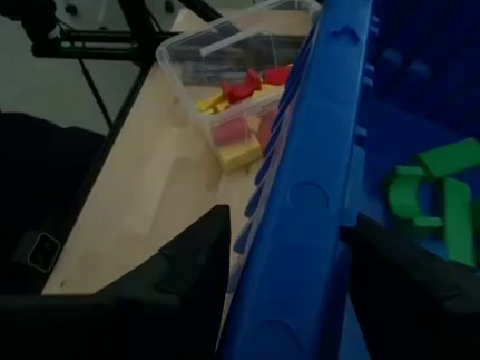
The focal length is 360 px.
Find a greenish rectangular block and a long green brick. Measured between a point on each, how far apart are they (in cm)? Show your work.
Greenish rectangular block: at (456, 157), depth ~ 22.6 cm
Long green brick: at (456, 193), depth ~ 21.6 cm
Offset in the image plane ~ 2.2 cm
Depth offset = 22.6 - 21.6 = 1.0 cm
Straight-line distance = sqrt(offset in the image plane**2 + depth offset**2) = sqrt(2.2**2 + 1.0**2) = 2.4 cm
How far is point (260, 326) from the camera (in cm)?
7.0
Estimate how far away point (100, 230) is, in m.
0.524
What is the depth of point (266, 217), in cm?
8.2
